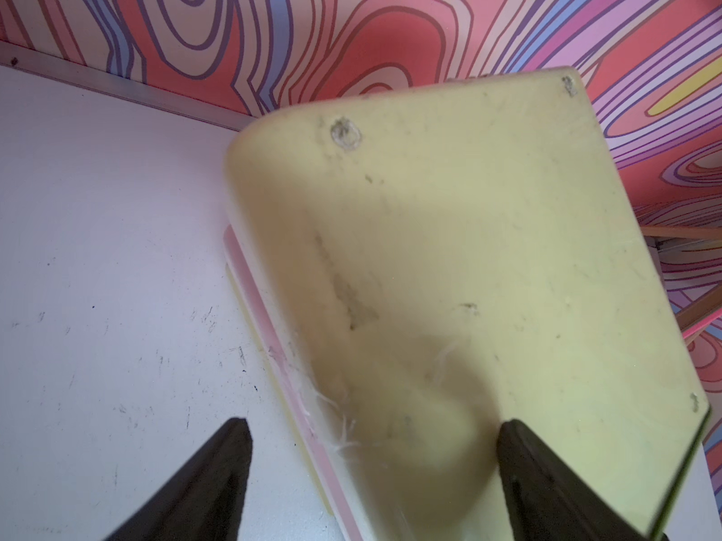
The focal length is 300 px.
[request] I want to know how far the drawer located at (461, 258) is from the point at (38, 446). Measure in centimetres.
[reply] ~30.4 cm
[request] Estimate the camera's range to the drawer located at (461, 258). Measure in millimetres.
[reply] Around 99 mm.
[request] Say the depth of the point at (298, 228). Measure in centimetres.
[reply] Close to 8.2 cm.
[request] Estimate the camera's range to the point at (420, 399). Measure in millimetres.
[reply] That's 80 mm.
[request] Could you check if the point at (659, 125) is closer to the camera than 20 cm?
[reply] Nope.
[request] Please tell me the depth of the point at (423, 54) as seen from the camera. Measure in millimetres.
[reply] About 277 mm.
